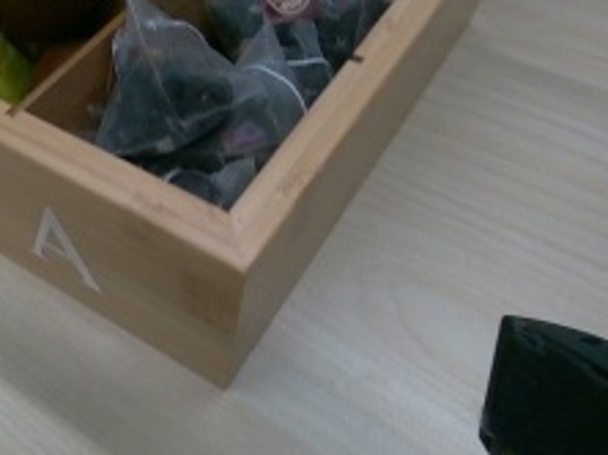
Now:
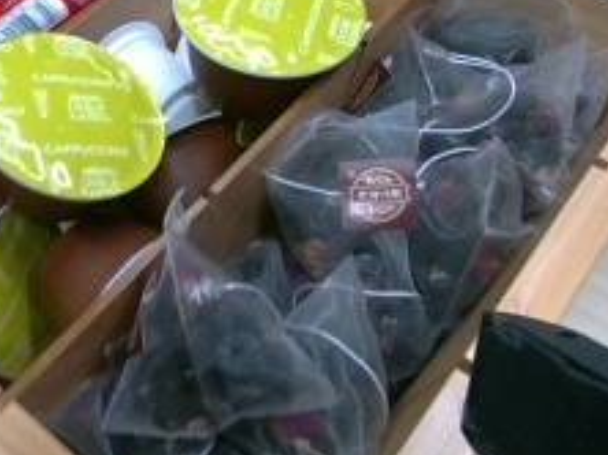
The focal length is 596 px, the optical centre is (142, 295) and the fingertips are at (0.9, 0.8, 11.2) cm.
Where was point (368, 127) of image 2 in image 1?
out of view
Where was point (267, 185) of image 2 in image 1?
out of view
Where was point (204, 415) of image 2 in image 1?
[169, 135]
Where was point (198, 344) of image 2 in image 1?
[158, 59]
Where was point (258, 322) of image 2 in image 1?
[203, 56]
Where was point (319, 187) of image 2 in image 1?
out of view
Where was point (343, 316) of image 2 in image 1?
[268, 56]
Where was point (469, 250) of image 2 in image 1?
[358, 16]
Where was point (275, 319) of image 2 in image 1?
[215, 55]
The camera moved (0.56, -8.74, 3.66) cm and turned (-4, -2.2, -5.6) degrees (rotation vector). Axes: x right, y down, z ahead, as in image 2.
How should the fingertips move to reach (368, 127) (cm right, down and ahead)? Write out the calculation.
In image 1: out of view, so can't triangulate
Estimated depth ≈ 16.7 cm
Right of the camera = (x - centre x) × depth / focal length = (368 - 142) × 16.7 / 596 = 6.3 cm
Down from the camera = (y - centre y) × depth / focal length = (127 - 295) × 16.7 / 596 = -4.7 cm
From the fingertips = (right, down, depth) - fingertips = (6.3, -4.7, 16.7) - (0.9, 0.8, 11.2) = (5.4, -5.5, 5.5) cm
Is that point where the fingertips would close? no
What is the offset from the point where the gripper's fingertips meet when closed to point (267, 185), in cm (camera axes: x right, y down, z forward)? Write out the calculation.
In image 1: out of view, so can't triangulate
Estimated depth ≈ 16.6 cm
Right of the camera = (x - centre x) × depth / focal length = (267 - 142) × 16.6 / 596 = 3.5 cm
Down from the camera = (y - centre y) × depth / focal length = (185 - 295) × 16.6 / 596 = -3.1 cm
From the fingertips = (right, down, depth) - fingertips = (3.5, -3.1, 16.6) - (0.9, 0.8, 11.2) = (2.6, -3.9, 5.4) cm
Is that point where the fingertips would close? no
